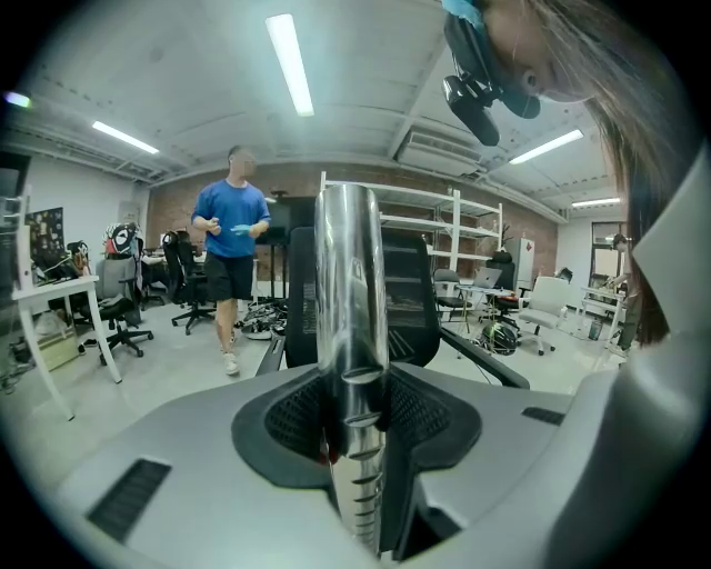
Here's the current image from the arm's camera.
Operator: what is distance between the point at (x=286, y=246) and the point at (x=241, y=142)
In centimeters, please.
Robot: I get 235.1 cm.
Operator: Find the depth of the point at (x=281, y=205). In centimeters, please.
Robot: It's 239.1 cm away.
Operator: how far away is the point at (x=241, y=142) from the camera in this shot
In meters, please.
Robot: About 2.324 m.
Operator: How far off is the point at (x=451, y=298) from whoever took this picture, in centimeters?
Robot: I'd estimate 224.0 cm.
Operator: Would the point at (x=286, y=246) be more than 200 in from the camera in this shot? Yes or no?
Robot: No.
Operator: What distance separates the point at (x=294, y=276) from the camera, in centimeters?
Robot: Depth: 48.3 cm.
